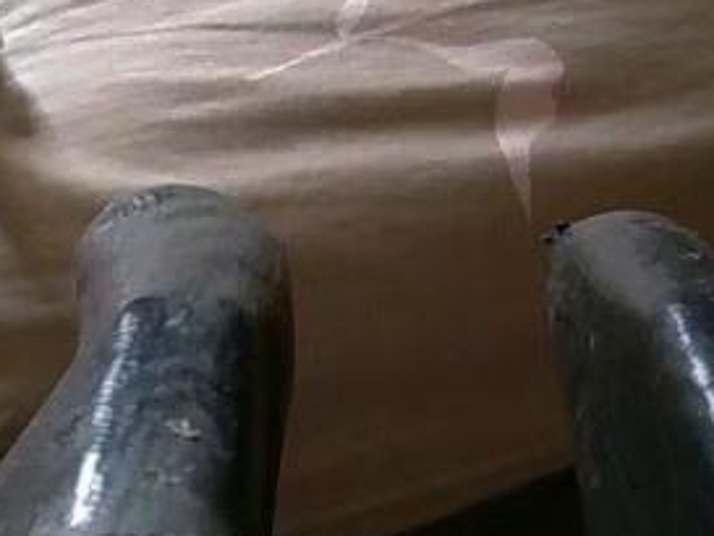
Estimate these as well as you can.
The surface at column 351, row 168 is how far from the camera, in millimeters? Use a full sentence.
From the lens, the surface at column 351, row 168 is about 309mm away.
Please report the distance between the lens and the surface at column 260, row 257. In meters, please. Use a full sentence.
The distance from the camera to the surface at column 260, row 257 is 0.084m.
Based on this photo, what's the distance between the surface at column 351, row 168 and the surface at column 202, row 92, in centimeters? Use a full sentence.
The straight-line distance between the surface at column 351, row 168 and the surface at column 202, row 92 is 5.0cm.
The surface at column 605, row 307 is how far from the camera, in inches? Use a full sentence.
From the viewpoint of this photo, the surface at column 605, row 307 is 3.2in away.
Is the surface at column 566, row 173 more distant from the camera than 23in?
no
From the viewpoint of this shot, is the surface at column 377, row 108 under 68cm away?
yes
